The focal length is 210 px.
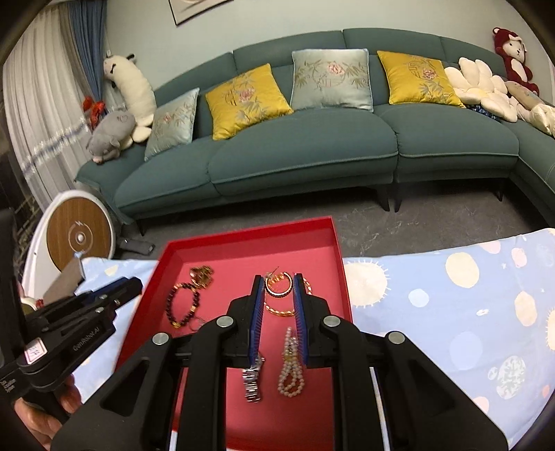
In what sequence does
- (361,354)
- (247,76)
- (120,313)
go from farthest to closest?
(247,76)
(120,313)
(361,354)

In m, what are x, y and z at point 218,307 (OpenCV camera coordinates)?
(-0.073, 0.101, 0.242)

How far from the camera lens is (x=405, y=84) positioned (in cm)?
72.7

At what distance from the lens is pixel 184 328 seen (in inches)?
8.88

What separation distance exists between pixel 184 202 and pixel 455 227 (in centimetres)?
118.4

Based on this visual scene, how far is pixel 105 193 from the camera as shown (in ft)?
3.120

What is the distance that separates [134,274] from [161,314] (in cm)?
13.6

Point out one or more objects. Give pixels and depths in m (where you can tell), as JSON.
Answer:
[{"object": "gold hoop earring", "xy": [278, 285]}, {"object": "pearl bracelet", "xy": [291, 369]}, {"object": "silver watch", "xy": [252, 380], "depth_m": 0.156}, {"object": "bangle", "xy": [279, 311]}]

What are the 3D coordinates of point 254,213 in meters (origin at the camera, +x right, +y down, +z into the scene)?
(-0.118, -0.061, 1.089)

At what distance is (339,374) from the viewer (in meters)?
0.053

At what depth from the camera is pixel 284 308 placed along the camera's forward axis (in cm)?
22.2

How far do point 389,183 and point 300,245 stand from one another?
649mm

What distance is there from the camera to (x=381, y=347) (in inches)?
2.61

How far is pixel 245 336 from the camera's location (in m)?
0.073

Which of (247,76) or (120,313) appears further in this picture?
(247,76)

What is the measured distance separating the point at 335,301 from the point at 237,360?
0.552 ft

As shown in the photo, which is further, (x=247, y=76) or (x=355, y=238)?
(x=247, y=76)

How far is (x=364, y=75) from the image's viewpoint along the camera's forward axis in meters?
0.793
